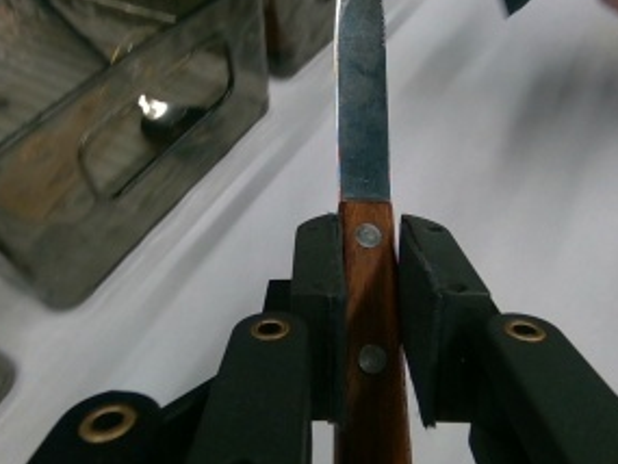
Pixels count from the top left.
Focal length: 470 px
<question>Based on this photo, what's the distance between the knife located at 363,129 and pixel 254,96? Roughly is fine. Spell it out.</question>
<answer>six inches</answer>
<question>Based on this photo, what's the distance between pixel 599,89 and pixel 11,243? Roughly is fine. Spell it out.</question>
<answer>twelve inches</answer>
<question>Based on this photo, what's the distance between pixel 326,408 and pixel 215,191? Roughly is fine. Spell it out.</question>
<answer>six inches</answer>
